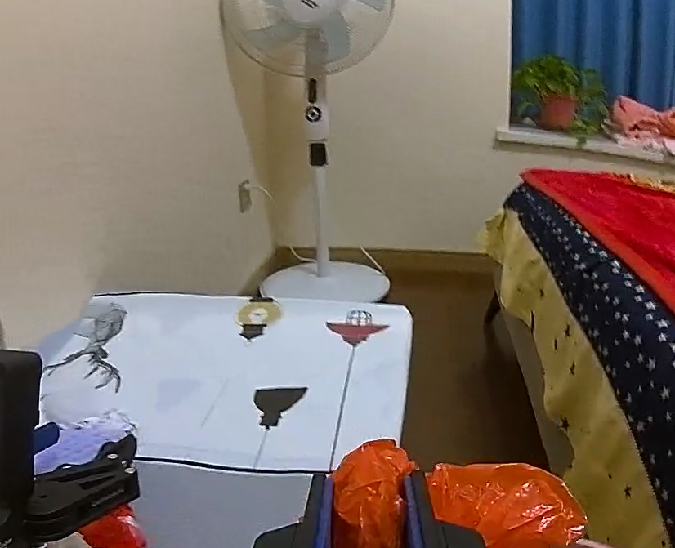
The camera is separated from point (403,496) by 11.3 centimetres.
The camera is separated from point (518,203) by 105.1 centimetres.
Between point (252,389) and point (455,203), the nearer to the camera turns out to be point (252,389).
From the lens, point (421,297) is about 156.1 centimetres away.
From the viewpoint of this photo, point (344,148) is 161.2 centimetres away.
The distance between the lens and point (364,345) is 58.2 centimetres.
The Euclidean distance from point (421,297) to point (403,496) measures 146.9 centimetres.
